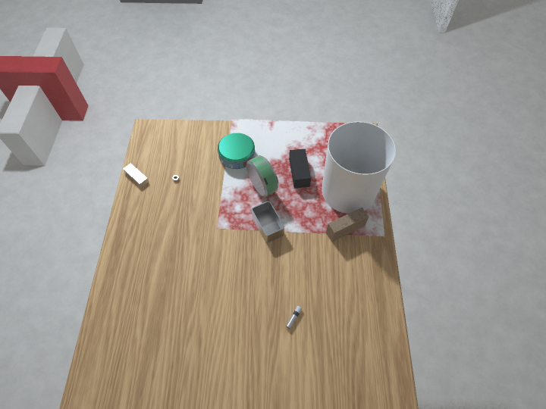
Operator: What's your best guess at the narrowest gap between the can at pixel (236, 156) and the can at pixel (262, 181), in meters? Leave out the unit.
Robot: 0.023
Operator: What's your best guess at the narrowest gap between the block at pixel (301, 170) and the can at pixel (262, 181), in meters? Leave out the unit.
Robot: 0.040
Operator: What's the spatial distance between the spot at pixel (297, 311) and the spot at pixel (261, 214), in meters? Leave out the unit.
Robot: 0.223
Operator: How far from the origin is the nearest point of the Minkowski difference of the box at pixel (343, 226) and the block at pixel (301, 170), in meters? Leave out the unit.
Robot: 0.115
